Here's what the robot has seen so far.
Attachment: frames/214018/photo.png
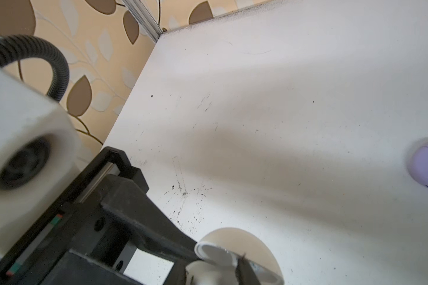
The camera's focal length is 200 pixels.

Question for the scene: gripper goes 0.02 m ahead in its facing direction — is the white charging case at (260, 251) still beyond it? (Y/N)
N

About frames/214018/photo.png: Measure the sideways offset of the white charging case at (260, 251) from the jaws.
0.026 m to the right

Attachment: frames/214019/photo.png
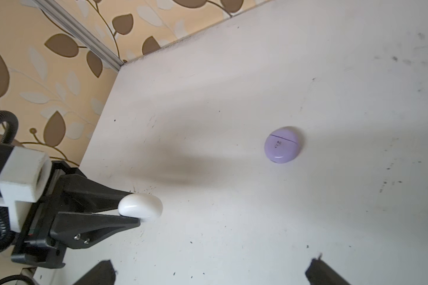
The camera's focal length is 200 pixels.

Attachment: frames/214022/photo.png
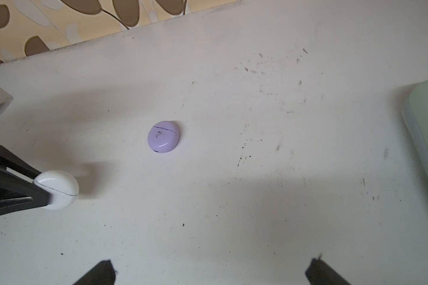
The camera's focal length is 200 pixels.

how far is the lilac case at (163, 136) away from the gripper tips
Roughly 0.224 m

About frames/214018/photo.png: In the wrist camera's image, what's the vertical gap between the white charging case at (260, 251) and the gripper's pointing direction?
0.003 m up

